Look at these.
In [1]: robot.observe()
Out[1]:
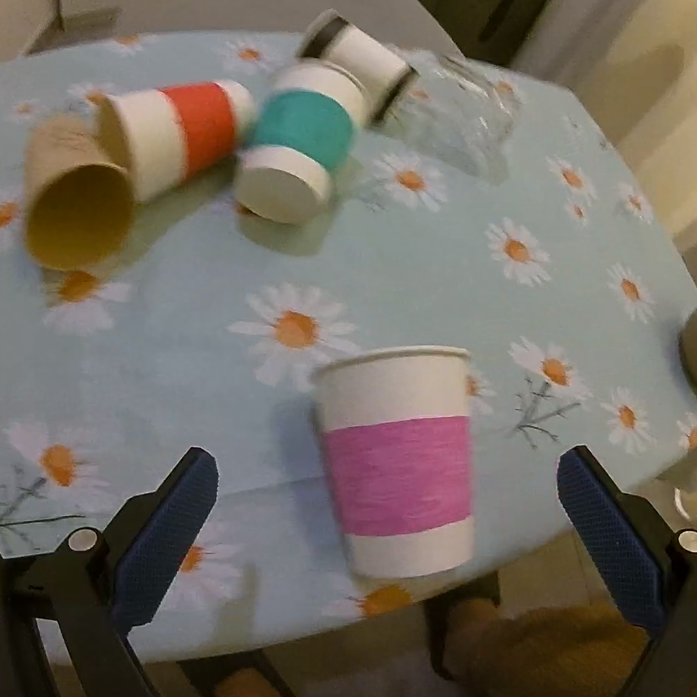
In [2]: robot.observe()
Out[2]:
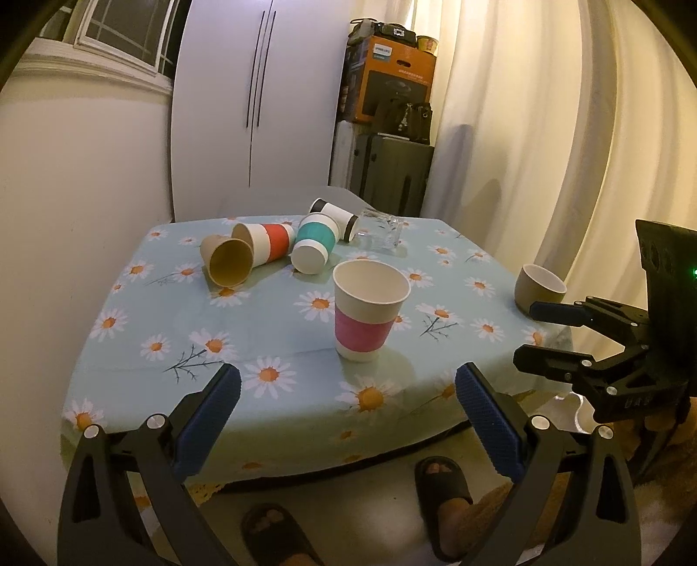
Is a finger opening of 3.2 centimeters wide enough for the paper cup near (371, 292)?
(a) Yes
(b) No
b
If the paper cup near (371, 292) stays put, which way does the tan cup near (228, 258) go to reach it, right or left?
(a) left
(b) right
b
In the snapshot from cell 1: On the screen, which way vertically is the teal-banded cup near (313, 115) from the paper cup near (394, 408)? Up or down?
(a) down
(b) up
b
